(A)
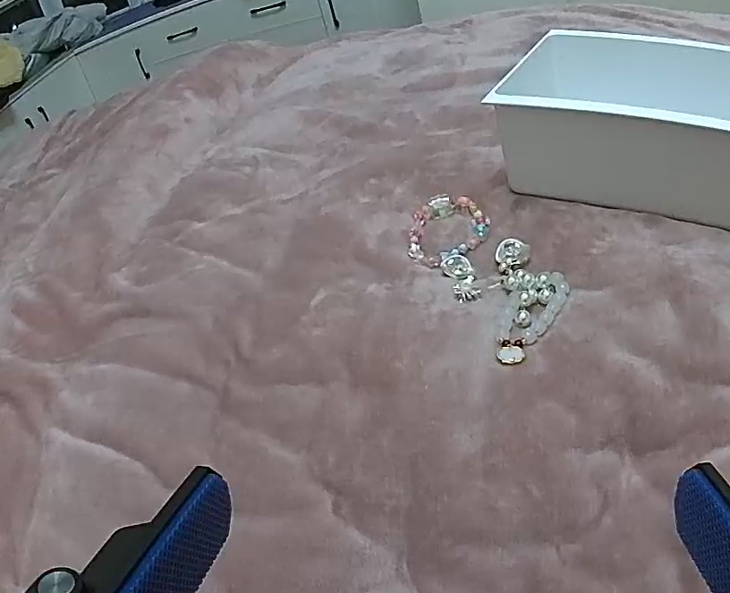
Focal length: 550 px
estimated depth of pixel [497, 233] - 43.7 cm
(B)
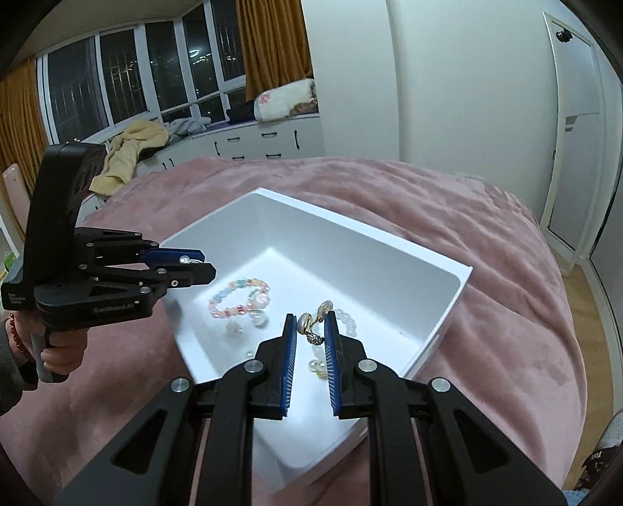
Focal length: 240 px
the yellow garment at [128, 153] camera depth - 139.5 cm
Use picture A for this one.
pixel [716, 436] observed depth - 26.2 cm
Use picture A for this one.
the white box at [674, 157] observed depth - 34.8 cm
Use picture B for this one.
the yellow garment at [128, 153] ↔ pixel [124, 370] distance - 199.0 cm
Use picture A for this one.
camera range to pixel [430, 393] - 34.5 cm
